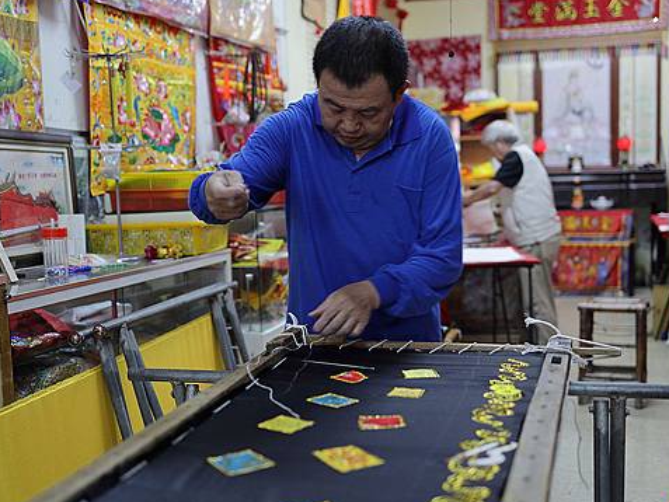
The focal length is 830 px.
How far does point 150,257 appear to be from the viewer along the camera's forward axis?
309cm

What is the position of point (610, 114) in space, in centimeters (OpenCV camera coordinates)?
(314, -156, 947)

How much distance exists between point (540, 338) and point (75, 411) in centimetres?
377

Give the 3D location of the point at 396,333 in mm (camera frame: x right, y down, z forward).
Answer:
(156, 207, 2085)

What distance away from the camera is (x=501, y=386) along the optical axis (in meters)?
1.61

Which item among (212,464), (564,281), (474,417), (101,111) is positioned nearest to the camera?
(212,464)

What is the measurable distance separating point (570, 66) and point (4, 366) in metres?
8.75

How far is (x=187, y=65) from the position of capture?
4359 mm

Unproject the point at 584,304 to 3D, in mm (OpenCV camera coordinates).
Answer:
(1434, 310, 4770)

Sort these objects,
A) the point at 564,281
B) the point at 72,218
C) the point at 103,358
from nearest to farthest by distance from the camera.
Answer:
the point at 103,358
the point at 72,218
the point at 564,281

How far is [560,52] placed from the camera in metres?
9.59

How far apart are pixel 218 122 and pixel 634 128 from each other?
20.6 feet

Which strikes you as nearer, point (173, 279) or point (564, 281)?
point (173, 279)

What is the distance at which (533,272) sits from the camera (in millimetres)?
5323

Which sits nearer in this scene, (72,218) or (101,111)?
(72,218)

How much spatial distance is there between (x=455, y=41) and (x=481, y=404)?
28.7 feet

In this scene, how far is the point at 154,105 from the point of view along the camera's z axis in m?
3.96

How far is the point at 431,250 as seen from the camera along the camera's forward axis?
1886 millimetres

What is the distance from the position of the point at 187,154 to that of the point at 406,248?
8.46ft

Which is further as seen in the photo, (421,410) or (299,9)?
(299,9)

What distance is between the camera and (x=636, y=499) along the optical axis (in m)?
3.21

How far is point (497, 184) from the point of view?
5.78m

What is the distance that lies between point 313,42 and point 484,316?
2.70 metres
